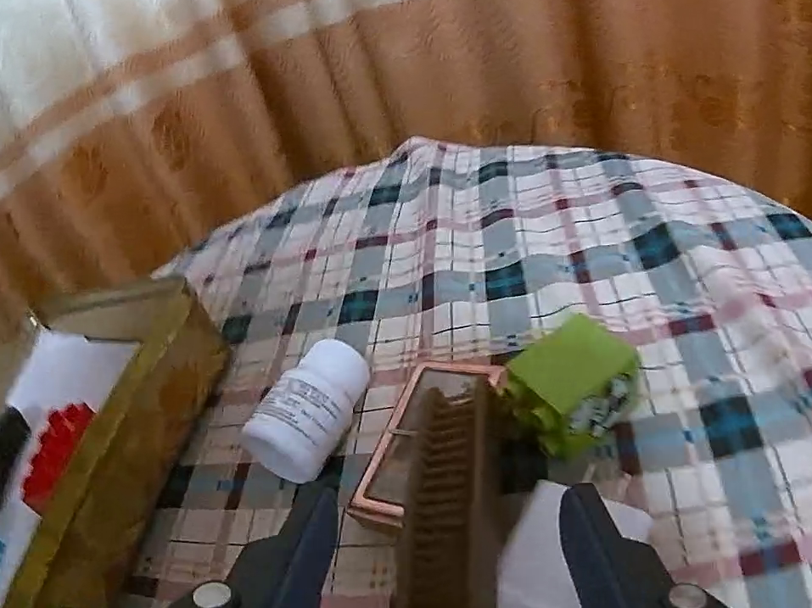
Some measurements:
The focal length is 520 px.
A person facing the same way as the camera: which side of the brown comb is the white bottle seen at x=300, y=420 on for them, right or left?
left
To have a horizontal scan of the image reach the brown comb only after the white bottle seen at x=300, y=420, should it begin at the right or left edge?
left
